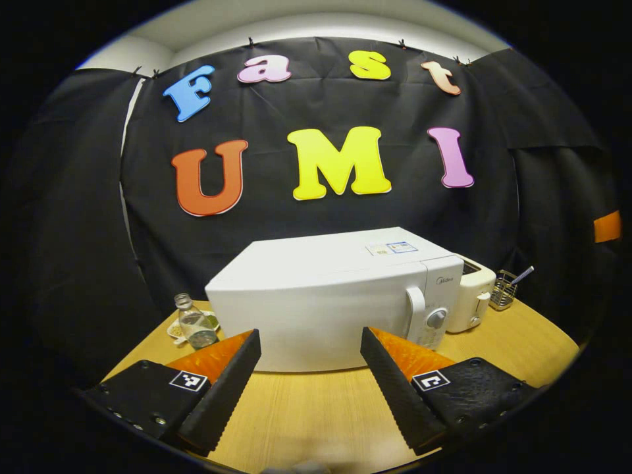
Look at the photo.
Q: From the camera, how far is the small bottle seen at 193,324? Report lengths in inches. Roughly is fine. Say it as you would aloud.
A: Eleven inches.
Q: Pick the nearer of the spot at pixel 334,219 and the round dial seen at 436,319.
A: The round dial seen at 436,319.
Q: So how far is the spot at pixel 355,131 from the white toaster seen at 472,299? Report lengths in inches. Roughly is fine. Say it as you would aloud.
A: Twenty-six inches.
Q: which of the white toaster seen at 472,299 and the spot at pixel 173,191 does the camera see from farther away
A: The spot at pixel 173,191.
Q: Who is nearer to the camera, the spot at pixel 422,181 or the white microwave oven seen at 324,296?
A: The white microwave oven seen at 324,296.
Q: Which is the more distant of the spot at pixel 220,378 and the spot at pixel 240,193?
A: The spot at pixel 240,193.
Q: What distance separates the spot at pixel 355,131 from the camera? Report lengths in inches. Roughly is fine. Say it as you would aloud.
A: Twenty-five inches.
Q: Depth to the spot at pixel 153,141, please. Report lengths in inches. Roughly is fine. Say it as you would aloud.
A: Twenty-two inches.
